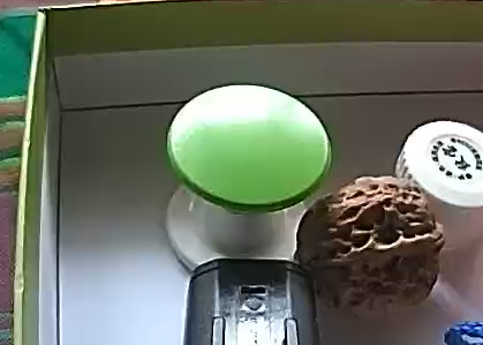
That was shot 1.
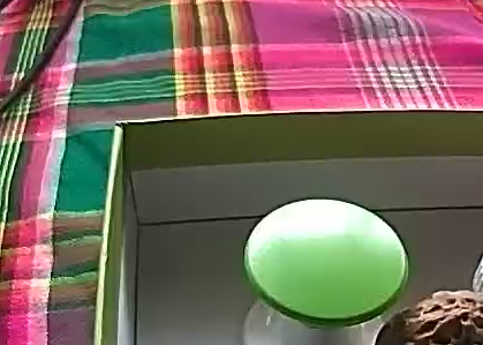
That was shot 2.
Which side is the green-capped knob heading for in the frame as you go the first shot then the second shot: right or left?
right
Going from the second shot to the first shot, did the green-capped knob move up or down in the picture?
up
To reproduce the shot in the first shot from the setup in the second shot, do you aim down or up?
down
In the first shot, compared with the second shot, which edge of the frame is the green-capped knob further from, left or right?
right
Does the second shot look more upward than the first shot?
yes
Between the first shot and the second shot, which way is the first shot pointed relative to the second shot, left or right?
right
